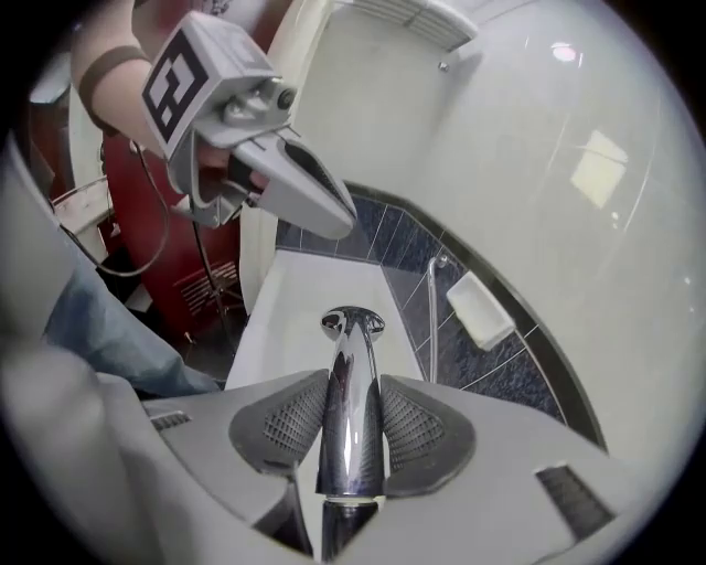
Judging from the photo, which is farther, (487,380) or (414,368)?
(414,368)

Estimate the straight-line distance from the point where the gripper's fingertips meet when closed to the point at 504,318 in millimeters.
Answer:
460

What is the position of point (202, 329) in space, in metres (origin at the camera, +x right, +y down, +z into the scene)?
(-0.933, 0.259, 0.794)

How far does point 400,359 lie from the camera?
0.704 meters

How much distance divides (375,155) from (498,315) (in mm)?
894

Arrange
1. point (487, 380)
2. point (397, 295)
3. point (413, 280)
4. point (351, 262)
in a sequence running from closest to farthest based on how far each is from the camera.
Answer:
1. point (487, 380)
2. point (413, 280)
3. point (397, 295)
4. point (351, 262)

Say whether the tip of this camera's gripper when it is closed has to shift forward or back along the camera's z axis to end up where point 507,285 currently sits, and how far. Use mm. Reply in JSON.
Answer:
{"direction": "forward", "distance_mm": 245}

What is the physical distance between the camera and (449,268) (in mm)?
573

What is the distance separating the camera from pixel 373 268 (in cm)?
117.1

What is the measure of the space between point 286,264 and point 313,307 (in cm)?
34.8

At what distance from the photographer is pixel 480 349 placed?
40.9 centimetres

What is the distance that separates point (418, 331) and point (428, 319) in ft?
0.289

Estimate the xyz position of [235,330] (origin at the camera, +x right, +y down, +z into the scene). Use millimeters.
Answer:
(-672, 245, 809)

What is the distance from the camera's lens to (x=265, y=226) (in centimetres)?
71.8

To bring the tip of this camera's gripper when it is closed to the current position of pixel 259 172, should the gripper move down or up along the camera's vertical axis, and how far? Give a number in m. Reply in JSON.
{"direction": "up", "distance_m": 0.121}

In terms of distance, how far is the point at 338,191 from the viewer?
0.443ft

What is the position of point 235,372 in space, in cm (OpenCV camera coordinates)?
(-41.9, 30.0, 47.5)

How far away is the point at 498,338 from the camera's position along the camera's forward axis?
351 mm

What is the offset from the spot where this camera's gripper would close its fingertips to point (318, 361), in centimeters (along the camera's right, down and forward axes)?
(-13.8, 24.2, 51.7)

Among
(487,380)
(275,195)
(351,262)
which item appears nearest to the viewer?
(275,195)

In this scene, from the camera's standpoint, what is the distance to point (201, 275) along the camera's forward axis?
26.91 inches

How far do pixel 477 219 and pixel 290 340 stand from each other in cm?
83.4

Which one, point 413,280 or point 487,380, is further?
point 413,280

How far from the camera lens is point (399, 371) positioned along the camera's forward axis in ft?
2.159

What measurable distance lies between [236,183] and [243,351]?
2.141 feet

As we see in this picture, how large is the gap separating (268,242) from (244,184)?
82.8cm

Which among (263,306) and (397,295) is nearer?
(263,306)
